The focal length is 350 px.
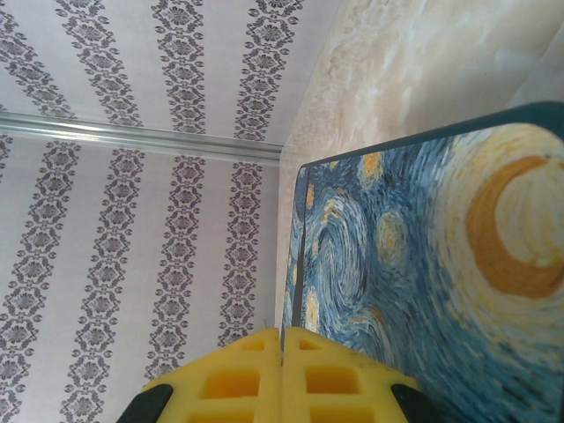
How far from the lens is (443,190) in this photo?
73 mm

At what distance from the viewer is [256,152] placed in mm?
817

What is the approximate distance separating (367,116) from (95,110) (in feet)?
2.06

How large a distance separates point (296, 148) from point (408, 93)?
37.0cm

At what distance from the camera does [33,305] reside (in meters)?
0.65

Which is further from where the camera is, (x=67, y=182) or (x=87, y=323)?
(x=67, y=182)

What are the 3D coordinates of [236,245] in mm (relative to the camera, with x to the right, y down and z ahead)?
(-100, 66, 763)

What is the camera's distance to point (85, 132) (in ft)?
2.47

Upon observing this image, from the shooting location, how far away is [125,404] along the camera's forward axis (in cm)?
63.2

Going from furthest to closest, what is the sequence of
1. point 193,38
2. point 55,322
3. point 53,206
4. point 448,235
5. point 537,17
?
1. point 53,206
2. point 55,322
3. point 193,38
4. point 537,17
5. point 448,235

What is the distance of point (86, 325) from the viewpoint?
2.161ft

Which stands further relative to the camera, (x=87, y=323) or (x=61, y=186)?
(x=61, y=186)

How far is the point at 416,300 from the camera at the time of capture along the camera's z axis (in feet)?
0.26

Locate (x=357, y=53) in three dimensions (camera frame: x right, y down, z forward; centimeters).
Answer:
(7.4, -15.9, 33.9)

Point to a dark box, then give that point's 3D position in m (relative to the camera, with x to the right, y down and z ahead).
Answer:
(423,265), at (0.032, 0.011, 0.078)

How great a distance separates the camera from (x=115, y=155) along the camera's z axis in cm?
76.8

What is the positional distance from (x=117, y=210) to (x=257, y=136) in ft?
1.13

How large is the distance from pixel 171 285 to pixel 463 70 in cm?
66.0
